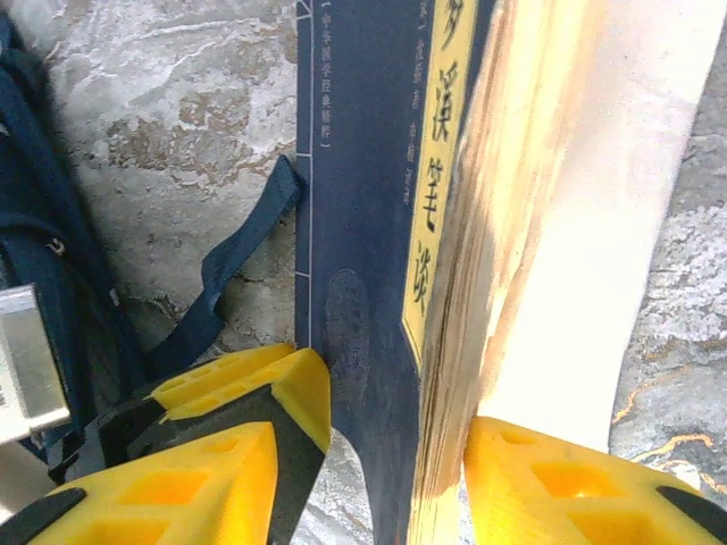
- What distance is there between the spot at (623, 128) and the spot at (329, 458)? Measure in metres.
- 0.183 m
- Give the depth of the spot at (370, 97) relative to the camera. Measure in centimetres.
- 15.2 cm
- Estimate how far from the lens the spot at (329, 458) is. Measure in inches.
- 8.5 in
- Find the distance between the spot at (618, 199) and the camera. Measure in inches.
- 5.0 in
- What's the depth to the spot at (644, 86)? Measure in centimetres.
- 11.8 cm
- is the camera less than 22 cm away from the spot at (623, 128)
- yes
